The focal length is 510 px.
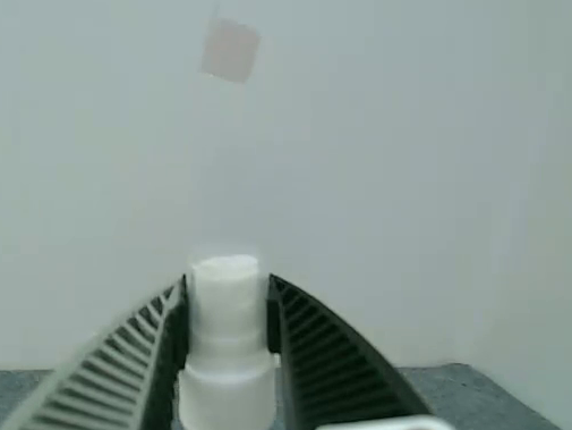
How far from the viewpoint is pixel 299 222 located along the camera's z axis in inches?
27.05

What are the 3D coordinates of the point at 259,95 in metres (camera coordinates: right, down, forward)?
(-0.030, -0.139, 0.593)

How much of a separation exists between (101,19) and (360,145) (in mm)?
353

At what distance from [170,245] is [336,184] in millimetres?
237

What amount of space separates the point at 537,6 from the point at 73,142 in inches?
25.57

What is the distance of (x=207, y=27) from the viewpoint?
53.9 centimetres

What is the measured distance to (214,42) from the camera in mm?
548

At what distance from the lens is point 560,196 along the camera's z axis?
0.855 meters

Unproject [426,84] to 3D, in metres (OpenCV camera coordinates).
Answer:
(0.188, -0.175, 0.697)

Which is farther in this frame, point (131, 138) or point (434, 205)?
point (434, 205)

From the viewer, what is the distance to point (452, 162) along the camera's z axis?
2.508ft

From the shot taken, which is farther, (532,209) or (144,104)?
(532,209)

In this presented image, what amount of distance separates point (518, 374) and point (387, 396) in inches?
36.72

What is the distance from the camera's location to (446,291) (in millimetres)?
869

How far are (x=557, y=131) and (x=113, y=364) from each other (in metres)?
0.891

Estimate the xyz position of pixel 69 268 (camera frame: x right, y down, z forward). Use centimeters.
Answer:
(-24.3, 6.0, 56.3)

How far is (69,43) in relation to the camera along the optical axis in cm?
48.5

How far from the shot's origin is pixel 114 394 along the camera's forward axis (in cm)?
8.6

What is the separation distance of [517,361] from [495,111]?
433mm

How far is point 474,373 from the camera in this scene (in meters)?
0.954

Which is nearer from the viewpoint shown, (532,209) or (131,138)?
(131,138)
